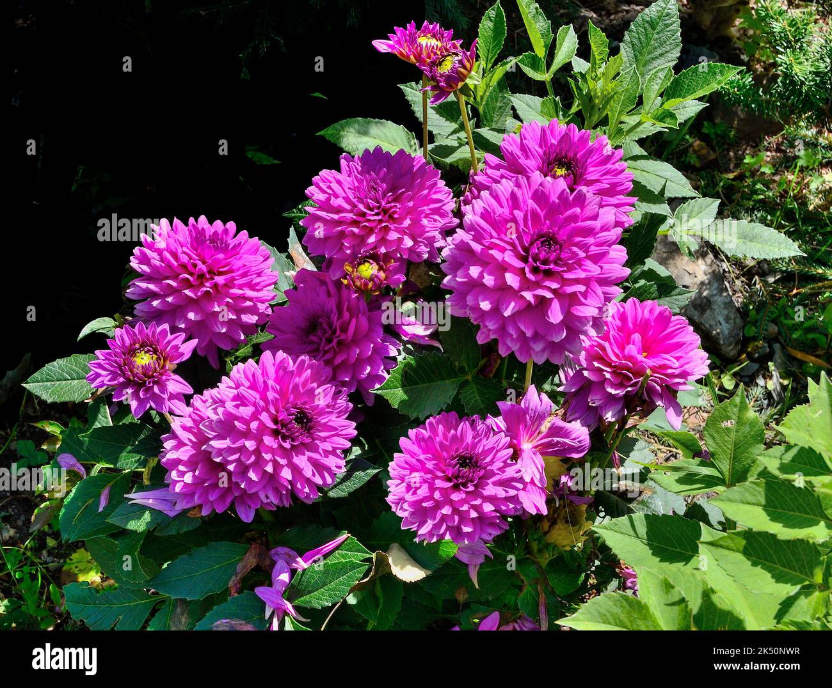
What's the minimum gripper opening that fits around the clump of flowers @ 260,438?
(A) 54.6 cm (B) 15.0 cm (C) 28.6 cm (D) 7.8 cm
(B)
Estimate the green stem @ 424,118's real width, not how big it looks in the image.
0.4 cm
What depth does the camera see the green leaf @ 613,615 at?
(A) 125.2 cm (B) 207.0 cm (C) 75.7 cm
(C)
Please compare the clump of flowers @ 260,438 and the serrated green leaf @ 370,135 and say which is nearer to the camera.
(A) the clump of flowers (B) the serrated green leaf
(A)
